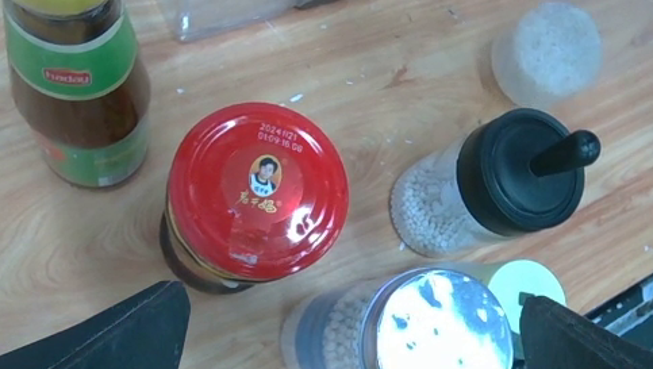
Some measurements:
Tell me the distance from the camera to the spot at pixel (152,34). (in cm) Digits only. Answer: 35.6
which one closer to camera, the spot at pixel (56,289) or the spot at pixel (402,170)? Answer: spot at pixel (56,289)
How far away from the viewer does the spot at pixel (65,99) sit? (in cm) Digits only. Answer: 20.9
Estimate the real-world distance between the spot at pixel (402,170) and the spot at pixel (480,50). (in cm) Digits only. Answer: 11.5
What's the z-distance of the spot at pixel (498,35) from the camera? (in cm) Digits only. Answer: 43.0
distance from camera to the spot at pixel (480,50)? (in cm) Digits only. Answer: 42.5
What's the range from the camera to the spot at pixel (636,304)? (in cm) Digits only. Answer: 41.9
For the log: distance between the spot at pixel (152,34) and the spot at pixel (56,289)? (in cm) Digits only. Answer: 15.6
